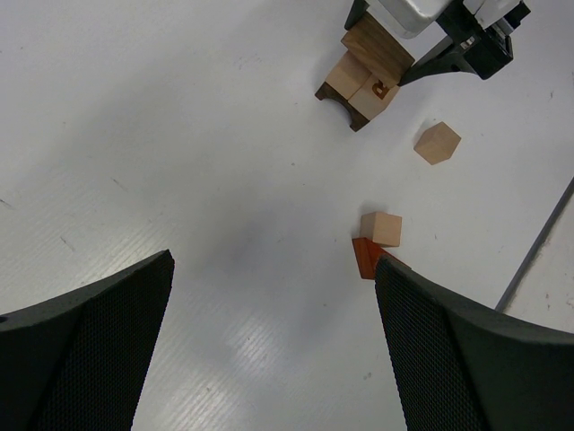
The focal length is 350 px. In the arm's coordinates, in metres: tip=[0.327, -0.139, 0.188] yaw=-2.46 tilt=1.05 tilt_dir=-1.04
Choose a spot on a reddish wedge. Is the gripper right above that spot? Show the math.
Reddish wedge: at (365, 258)
Where the gripper would land: (231, 265)
Offset right in the image ≈ 0.128 m
Offset up in the image ≈ 0.008 m
Image right, in the arm's axes = (cos(yaw), sin(yaw)) = (cos(-2.46), sin(-2.46)) = (-0.777, -0.630)
Image up, in the arm's axes = (-sin(yaw), cos(yaw)) = (0.630, -0.777)
Move = offset right * image right + offset up * image up = 0.128 * (-0.777, -0.630) + 0.008 * (0.630, -0.777) = (-0.094, -0.087) m
Goal = tip + move = (0.327, -0.139) + (-0.094, -0.087) = (0.233, -0.226) m
Length of the move = sqrt((-0.094)^2 + (-0.087)^2) = 0.128 m
Lined up (within 0.02 m)? 0.128 >= 0.02, so no
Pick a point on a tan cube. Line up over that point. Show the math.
Tan cube: at (381, 228)
Where the gripper would land: (231, 265)
Offset right in the image ≈ 0.139 m
Offset up in the image ≈ 0.037 m
Image right, in the arm's axes = (cos(yaw), sin(yaw)) = (cos(-2.46), sin(-2.46)) = (-0.777, -0.630)
Image up, in the arm's axes = (-sin(yaw), cos(yaw)) = (0.630, -0.777)
Move = offset right * image right + offset up * image up = 0.139 * (-0.777, -0.630) + 0.037 * (0.630, -0.777) = (-0.085, -0.116) m
Goal = tip + move = (0.327, -0.139) + (-0.085, -0.116) = (0.242, -0.255) m
Length of the move = sqrt((-0.085)^2 + (-0.116)^2) = 0.144 m
Lined up to begin with (within 0.02 m)? 0.144 >= 0.02, so no
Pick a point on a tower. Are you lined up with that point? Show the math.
Tower: at (363, 81)
Where the gripper would land: (231, 265)
Offset right in the image ≈ 0.105 m
Offset up in the image ≈ 0.162 m
Image right, in the arm's axes = (cos(yaw), sin(yaw)) = (cos(-2.46), sin(-2.46)) = (-0.777, -0.630)
Image up, in the arm's axes = (-sin(yaw), cos(yaw)) = (0.630, -0.777)
Move = offset right * image right + offset up * image up = 0.105 * (-0.777, -0.630) + 0.162 * (0.630, -0.777) = (0.020, -0.192) m
Goal = tip + move = (0.327, -0.139) + (0.020, -0.192) = (0.347, -0.331) m
Length of the move = sqrt(0.020^2 + (-0.192)^2) = 0.193 m
Lined up (within 0.02 m)? 0.193 >= 0.02, so no
